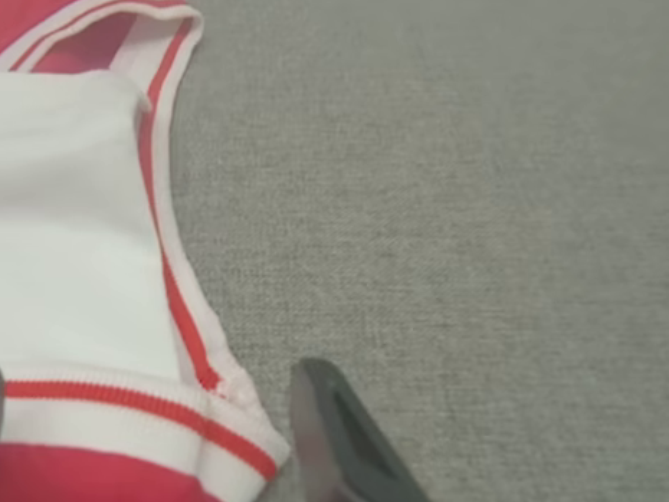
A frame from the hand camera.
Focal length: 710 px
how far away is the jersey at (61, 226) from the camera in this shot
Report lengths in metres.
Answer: Roughly 0.138 m
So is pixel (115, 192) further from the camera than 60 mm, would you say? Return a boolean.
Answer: True
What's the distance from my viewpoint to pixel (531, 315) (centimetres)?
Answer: Roughly 15.5 cm
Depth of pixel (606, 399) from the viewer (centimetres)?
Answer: Roughly 14.5 cm
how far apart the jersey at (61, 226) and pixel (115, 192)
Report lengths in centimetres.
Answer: Roughly 1.3 cm
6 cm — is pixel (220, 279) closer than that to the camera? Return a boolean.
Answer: False
